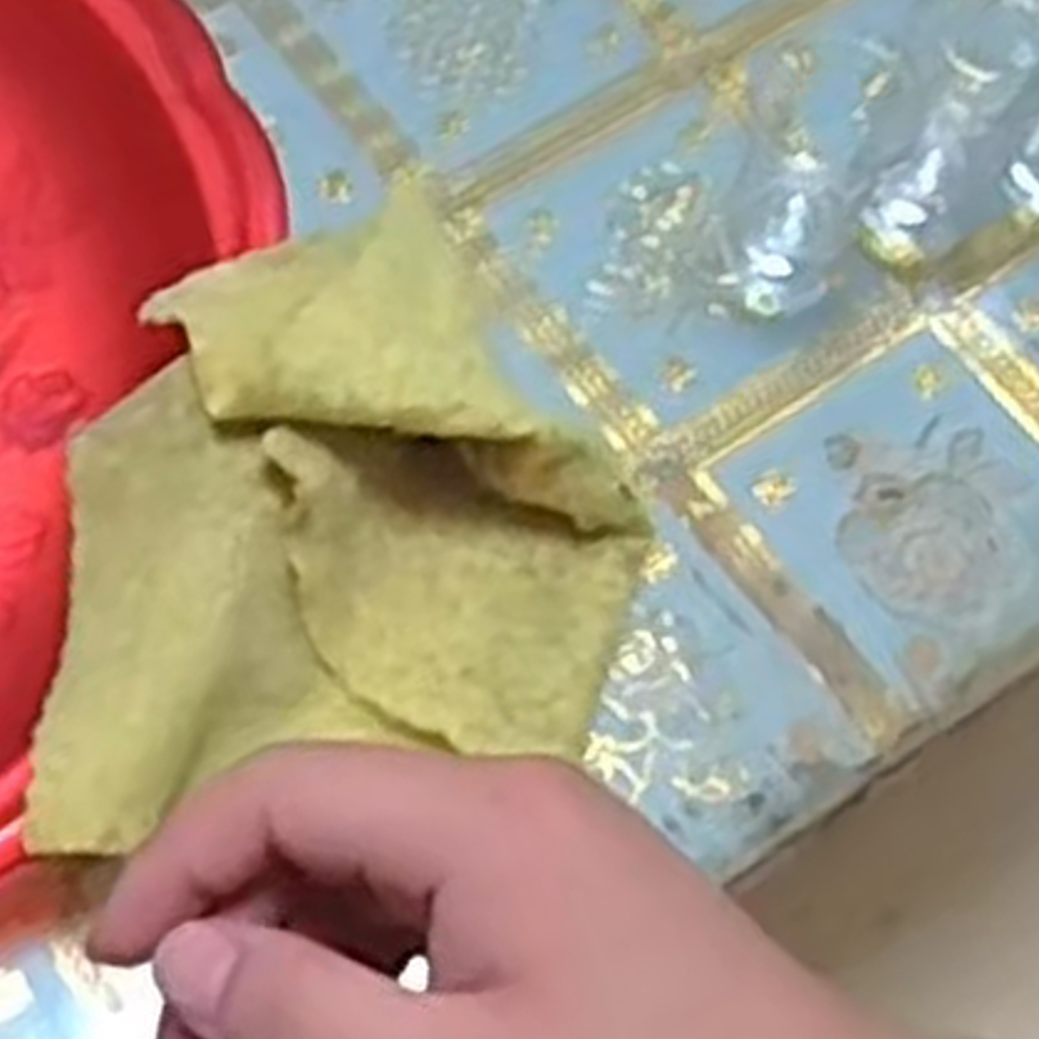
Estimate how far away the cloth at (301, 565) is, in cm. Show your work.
Endpoints: (416, 193), (35, 856)
Real size ≈ 18.4 cm
Apparent size = √((416 - 35)² + (856 - 193)²) = 765 px
Focal length ≈ 1950 px
Depth = focal length × real size / apparent size = 1950 × 18.4 / 765 = 46.9 cm
